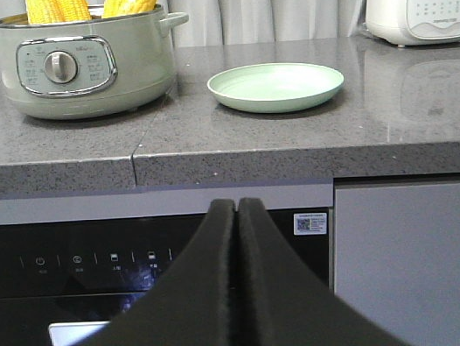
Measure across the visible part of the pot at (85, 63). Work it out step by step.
Physical span: about 12.3 cm
Edges: (81, 21), (91, 117)
Apparent span = sqrt((91 - 81)^2 + (117 - 21)^2) = 97 px
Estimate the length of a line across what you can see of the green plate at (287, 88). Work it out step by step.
Physical span: about 18.8 cm
Edges: (208, 88), (340, 88)
Apparent span = 340 - 208 = 132 px
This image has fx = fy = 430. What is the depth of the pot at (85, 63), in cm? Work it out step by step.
Distance = focal length * physical span / apparent span = 430 * 12.3 / 97 = 54.5 cm
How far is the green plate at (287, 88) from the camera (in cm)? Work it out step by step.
Distance = focal length * physical span / apparent span = 430 * 18.8 / 132 = 61.2 cm
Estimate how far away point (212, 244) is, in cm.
9.0
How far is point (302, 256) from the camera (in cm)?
54.2
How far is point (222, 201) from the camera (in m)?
0.12
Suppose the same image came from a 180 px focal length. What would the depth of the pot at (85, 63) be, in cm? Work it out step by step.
Distance = focal length * physical span / apparent span = 180 * 12.3 / 97 = 22.8 cm
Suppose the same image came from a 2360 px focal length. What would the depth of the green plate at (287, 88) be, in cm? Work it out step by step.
Distance = focal length * physical span / apparent span = 2360 * 18.8 / 132 = 336.1 cm
